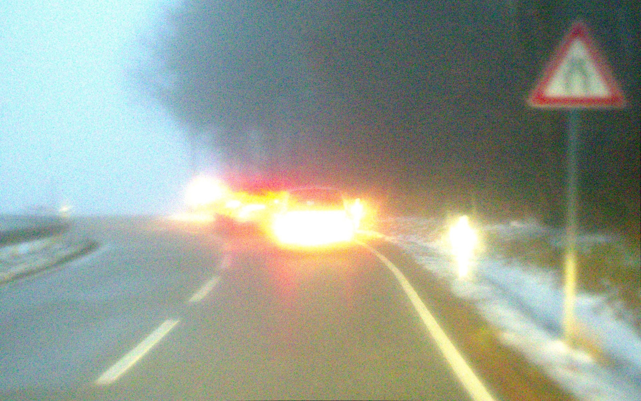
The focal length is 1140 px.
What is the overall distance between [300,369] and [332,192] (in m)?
13.6

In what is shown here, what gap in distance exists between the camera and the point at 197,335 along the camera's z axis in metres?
11.6

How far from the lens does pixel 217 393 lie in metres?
8.28

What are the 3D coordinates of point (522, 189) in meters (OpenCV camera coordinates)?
(5.91, -0.21, 33.11)

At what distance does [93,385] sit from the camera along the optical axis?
8602 millimetres

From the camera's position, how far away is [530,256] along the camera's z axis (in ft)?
77.5

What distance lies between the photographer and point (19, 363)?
9762 mm

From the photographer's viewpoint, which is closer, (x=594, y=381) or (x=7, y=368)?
(x=594, y=381)

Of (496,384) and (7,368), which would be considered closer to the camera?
(496,384)

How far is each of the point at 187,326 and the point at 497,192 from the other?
2658 cm

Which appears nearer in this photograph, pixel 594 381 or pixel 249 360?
pixel 594 381

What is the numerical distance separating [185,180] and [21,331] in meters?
42.4

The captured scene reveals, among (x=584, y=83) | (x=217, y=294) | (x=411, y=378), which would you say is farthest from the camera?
(x=217, y=294)

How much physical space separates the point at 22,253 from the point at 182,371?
15148 mm

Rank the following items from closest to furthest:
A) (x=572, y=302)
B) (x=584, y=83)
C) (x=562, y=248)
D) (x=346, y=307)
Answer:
(x=584, y=83) → (x=346, y=307) → (x=572, y=302) → (x=562, y=248)

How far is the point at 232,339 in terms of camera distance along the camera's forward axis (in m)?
11.4

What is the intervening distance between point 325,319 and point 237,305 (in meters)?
2.01

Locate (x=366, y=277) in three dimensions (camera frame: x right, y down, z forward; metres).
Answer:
(0.77, 1.27, 18.14)

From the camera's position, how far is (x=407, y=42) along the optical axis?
4253cm

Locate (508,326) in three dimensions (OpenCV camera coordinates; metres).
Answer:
(1.91, 1.30, 11.47)

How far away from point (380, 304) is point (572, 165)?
50.2 ft

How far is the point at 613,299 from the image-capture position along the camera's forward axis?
16566mm

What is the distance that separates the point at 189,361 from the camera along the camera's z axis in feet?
32.2
